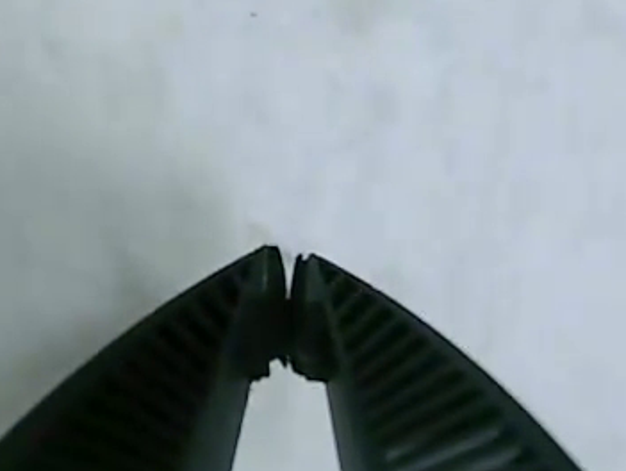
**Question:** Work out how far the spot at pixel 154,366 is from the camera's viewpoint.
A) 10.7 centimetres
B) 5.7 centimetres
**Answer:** A)

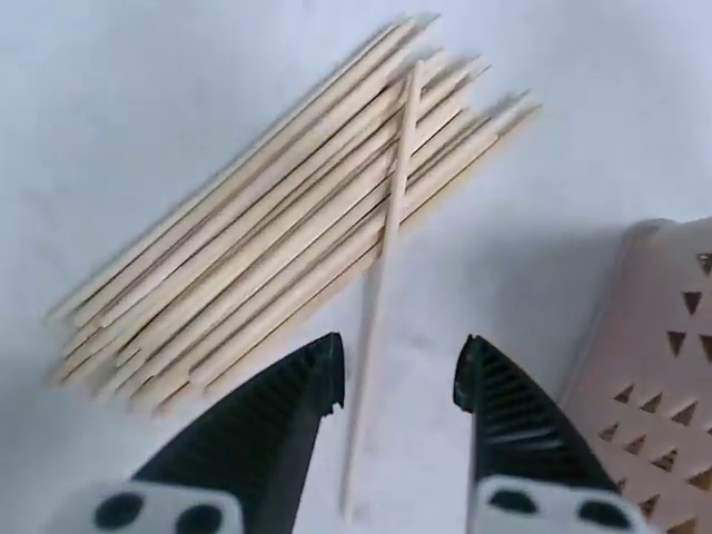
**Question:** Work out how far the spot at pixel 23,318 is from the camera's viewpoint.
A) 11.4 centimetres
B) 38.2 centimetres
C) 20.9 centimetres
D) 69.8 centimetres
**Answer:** C)

